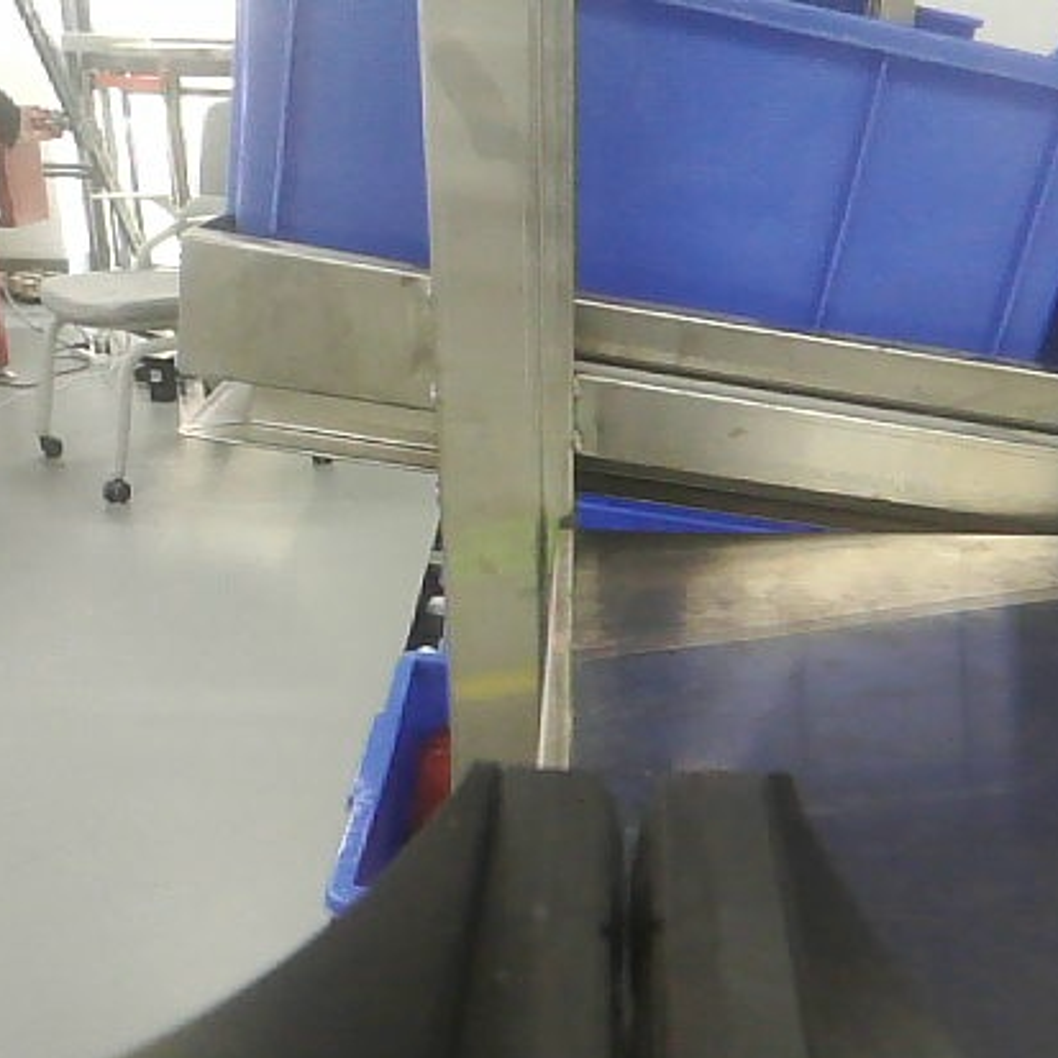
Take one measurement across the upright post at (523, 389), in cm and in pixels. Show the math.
True span ≈ 6.1 cm
Opposite edges: (439, 389), (572, 389)
Apparent span = 572 - 439 = 133 px
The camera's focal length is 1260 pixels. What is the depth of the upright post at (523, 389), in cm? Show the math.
Depth = focal length × true span / apparent span = 1260 × 6.1 / 133 = 57.8 cm
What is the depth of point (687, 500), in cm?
62.9
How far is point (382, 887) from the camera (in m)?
0.099
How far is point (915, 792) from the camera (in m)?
0.381
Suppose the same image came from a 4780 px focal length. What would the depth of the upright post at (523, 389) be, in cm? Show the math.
Depth = focal length × true span / apparent span = 4780 × 6.1 / 133 = 219.2 cm
